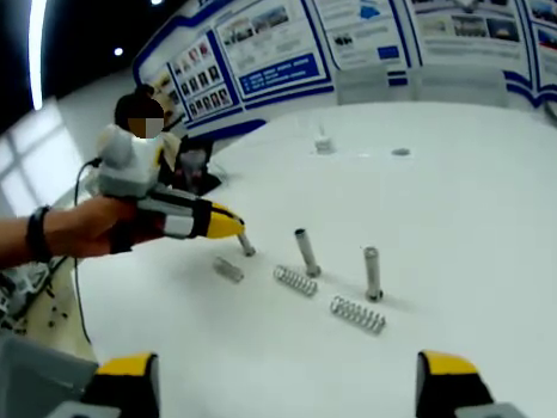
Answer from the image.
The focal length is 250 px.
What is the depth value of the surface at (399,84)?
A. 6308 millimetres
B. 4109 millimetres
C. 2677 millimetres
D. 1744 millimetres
D

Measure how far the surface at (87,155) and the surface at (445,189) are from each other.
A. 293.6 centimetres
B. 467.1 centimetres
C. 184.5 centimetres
B

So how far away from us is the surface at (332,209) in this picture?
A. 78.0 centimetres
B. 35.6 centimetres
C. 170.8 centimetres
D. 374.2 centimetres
B

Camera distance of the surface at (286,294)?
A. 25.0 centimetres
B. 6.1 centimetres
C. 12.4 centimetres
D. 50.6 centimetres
A

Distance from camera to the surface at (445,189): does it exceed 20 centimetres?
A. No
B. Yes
B

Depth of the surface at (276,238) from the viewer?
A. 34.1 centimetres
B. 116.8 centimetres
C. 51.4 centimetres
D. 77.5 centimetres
A

